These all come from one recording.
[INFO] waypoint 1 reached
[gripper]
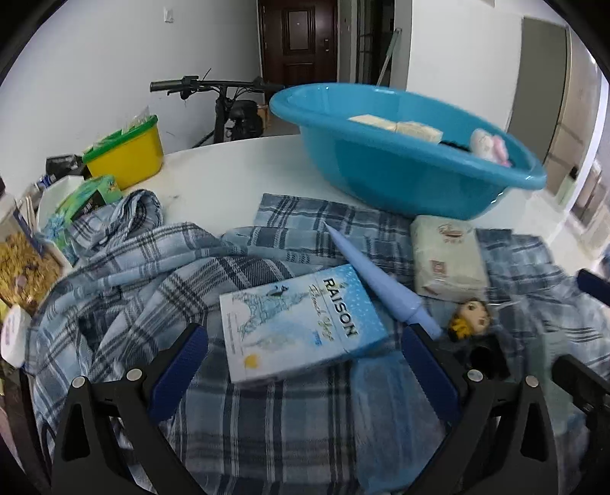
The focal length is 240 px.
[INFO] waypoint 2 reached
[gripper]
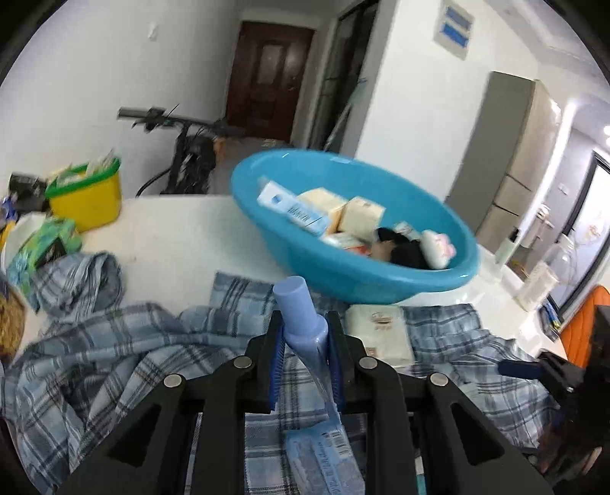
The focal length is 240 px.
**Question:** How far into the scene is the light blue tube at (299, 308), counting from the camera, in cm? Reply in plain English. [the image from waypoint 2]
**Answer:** About 9.4 centimeters from the camera.

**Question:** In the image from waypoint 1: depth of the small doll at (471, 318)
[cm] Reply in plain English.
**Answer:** I'd estimate 12.6 centimeters.

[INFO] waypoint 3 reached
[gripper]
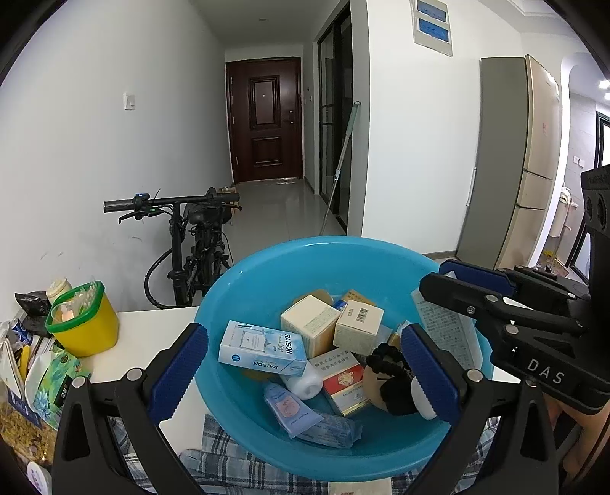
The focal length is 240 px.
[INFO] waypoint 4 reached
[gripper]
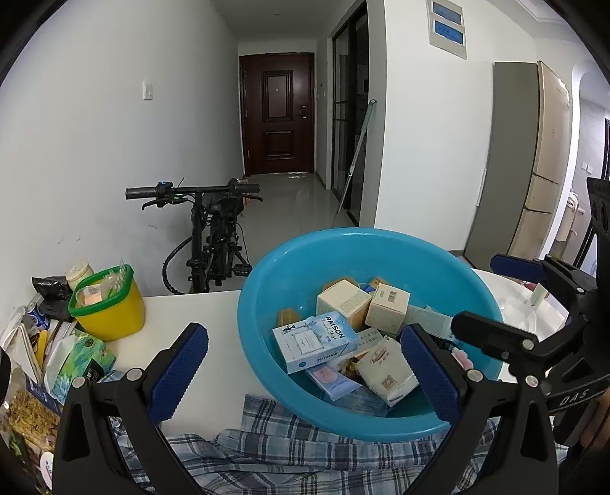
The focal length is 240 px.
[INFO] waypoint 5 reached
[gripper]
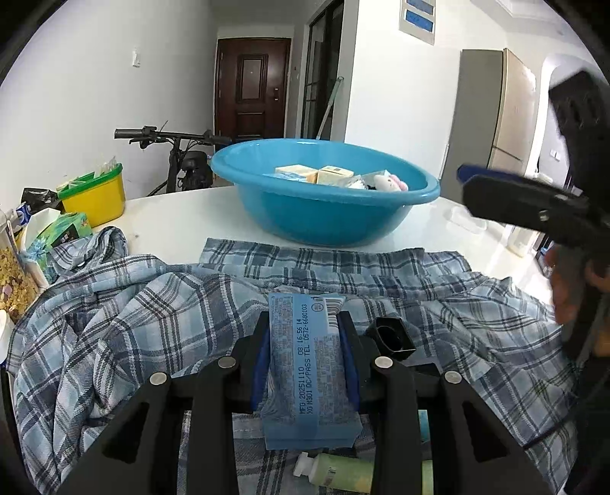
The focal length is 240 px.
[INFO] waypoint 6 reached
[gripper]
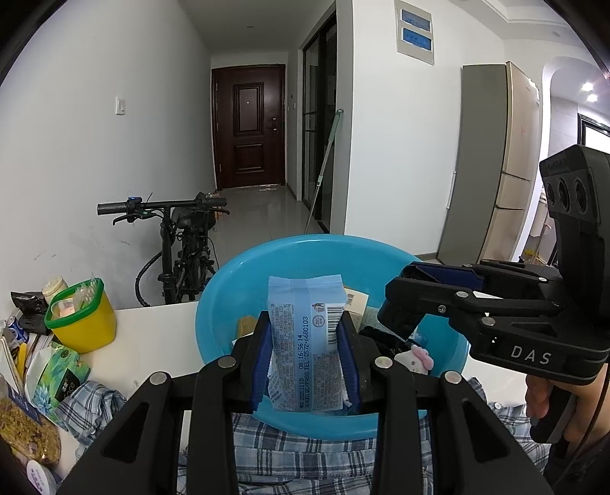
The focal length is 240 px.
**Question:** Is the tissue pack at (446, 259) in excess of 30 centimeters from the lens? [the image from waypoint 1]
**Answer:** no

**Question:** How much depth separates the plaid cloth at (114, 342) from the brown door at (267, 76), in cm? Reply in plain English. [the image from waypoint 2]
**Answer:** Looks like 276.6 centimeters.

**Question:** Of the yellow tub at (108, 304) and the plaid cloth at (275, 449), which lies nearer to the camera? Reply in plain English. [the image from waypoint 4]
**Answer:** The nearer one is the plaid cloth.

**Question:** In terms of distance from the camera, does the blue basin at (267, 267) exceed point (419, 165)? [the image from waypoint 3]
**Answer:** no

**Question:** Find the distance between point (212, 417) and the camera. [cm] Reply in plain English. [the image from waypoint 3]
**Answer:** Looks like 21.5 centimeters.

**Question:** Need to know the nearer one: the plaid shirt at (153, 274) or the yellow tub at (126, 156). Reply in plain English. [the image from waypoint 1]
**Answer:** Pretty sure it's the plaid shirt.

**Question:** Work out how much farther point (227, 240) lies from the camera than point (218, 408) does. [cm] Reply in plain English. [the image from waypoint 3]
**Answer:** Just about 201.0 centimeters.

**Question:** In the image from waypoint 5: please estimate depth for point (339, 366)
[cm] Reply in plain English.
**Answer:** Maybe 9.3 centimeters.

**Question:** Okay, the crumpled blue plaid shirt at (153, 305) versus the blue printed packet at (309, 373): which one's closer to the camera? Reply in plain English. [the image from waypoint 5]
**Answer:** The blue printed packet is closer to the camera.

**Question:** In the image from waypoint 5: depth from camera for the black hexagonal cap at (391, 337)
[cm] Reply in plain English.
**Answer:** 15.0 centimeters or so.

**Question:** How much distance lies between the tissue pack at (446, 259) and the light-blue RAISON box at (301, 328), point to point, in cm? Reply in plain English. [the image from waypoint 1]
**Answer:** ~12.2 centimeters

